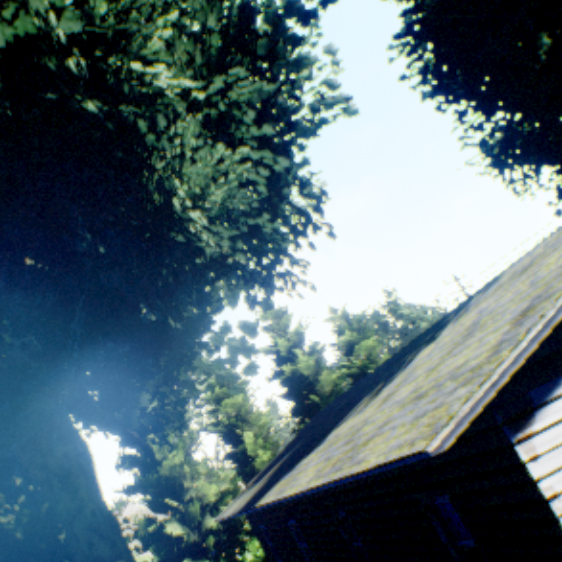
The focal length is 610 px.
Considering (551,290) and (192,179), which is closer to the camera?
(551,290)

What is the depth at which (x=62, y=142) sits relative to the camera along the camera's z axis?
9.65 m

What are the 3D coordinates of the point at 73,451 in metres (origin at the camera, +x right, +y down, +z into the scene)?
(-5.70, 4.65, 15.62)

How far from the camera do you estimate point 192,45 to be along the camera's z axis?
1478cm

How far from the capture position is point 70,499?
1482cm

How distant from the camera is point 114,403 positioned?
68.5ft

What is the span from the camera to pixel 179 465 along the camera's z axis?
101 ft

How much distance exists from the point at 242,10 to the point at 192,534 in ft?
79.3

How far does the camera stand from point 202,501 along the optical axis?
3156 centimetres

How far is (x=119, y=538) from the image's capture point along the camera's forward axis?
49.0 ft

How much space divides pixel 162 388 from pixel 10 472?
20.2ft

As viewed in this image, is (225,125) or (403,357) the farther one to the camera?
(403,357)

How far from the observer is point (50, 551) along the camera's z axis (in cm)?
3331

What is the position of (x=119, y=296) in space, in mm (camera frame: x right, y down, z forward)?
(-3972, 386, 14495)

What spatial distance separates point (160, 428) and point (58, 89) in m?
16.0

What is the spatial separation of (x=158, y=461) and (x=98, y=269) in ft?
68.2

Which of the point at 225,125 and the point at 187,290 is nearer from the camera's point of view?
the point at 187,290

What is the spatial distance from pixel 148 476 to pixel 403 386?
2250cm

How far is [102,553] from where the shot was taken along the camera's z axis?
14.4 metres

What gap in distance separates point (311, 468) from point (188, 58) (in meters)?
9.74

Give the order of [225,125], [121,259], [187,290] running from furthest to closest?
[225,125], [121,259], [187,290]

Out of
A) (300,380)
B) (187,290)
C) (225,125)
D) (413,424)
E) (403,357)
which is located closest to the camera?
(413,424)

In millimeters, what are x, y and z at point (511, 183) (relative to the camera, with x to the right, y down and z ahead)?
(11142, -4623, 34568)
